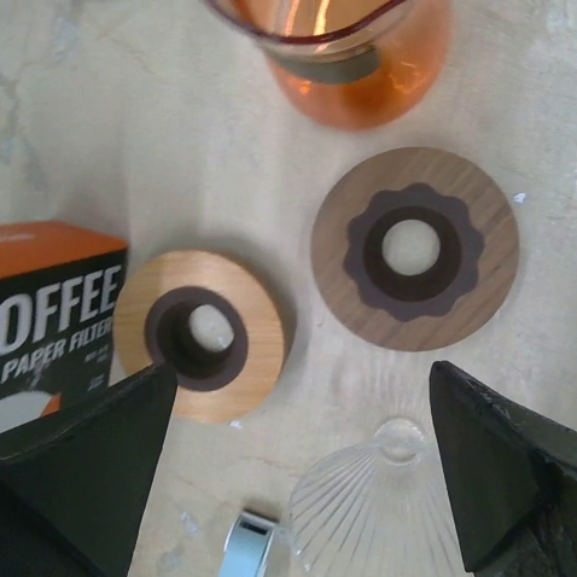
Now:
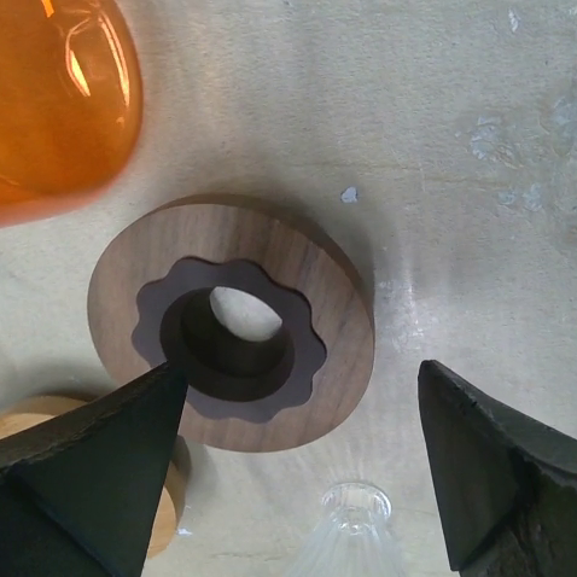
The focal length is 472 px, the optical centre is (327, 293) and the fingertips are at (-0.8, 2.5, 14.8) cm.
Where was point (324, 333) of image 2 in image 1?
[482, 268]
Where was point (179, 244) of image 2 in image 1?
[423, 173]
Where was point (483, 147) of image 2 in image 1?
out of view
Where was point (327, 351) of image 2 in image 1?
[477, 282]
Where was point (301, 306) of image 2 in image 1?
[478, 244]
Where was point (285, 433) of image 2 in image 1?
[411, 337]
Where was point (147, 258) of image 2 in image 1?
[396, 175]
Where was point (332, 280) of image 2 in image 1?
[507, 234]
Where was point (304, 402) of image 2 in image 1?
[441, 315]
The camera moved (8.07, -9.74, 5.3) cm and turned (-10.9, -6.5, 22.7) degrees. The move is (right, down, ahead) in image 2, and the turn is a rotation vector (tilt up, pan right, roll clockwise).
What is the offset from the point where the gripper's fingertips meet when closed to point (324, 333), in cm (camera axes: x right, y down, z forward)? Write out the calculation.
In image 1: (482, 268)
Lens distortion: small
Without the rotation = (482, 268) rotated by (10.9, 6.5, -22.7) degrees = (508, 100)
Parallax in y = 100 - 333 = -233 px
Pixels from centre = 100 - 293 = -193 px
Depth = (focal length * move down - pixels from centre * move ahead) / parallax = (472 * (-9.74) - (-193) * 5.3) / (-233) = (-4597.28 - (-1022.9)) / (-233) = -3574.38 / (-233) = 15.3 cm
Right of the camera = (x - centre x) * depth / focal length = (324 - 327) * 15.3 / 472 = -0.1 cm
Down from the camera = (y - centre y) * depth / focal length = (333 - 293) * 15.3 / 472 = 1.3 cm
Offset = (right, down, depth) - fingertips = (-0.1, 1.3, 15.3) - (-0.8, 2.5, 14.8) = (0.7, -1.2, 0.5) cm
Between the fingers? maybe
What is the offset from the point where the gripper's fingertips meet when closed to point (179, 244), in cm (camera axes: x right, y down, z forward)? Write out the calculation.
In image 1: (423, 173)
Lens distortion: small
Without the rotation = (423, 173) rotated by (10.9, 6.5, -22.7) degrees = (410, 26)
Parallax in x = 410 - 179 = 231 px
Pixels from centre = 410 - 327 = 83 px
Depth = (focal length * move right - pixels from centre * move ahead) / parallax = (472 * 8.07 - 83 * 5.3) / 231 = (3809.04 - 439.9) / 231 = 3369.14 / 231 = 14.6 cm
Right of the camera = (x - centre x) * depth / focal length = (179 - 327) * 14.6 / 472 = -4.6 cm
Down from the camera = (y - centre y) * depth / focal length = (244 - 293) * 14.6 / 472 = -1.5 cm
Offset = (right, down, depth) - fingertips = (-4.6, -1.5, 14.6) - (-0.8, 2.5, 14.8) = (-3.8, -4.0, -0.2) cm
Between the fingers? no
